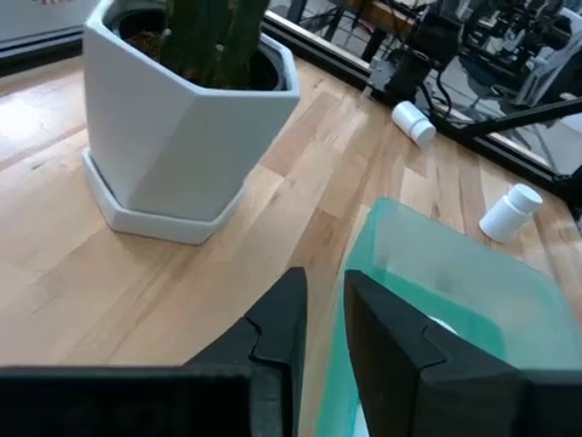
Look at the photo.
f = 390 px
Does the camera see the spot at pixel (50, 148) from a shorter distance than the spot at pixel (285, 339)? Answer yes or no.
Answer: No
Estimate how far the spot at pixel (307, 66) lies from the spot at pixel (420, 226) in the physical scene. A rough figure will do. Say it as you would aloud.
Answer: Forty-eight centimetres
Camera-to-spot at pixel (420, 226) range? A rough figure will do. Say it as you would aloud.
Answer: Thirty-five centimetres
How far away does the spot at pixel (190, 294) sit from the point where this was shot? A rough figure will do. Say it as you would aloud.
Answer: Twenty-eight centimetres
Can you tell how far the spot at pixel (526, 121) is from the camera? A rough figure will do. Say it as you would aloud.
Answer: Seventy centimetres
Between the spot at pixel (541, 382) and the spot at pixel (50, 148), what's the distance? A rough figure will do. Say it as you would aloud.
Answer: Thirty-eight centimetres
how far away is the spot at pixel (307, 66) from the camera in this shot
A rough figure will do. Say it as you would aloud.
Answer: Seventy-two centimetres
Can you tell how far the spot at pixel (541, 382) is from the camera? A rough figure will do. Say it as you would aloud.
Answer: Three centimetres
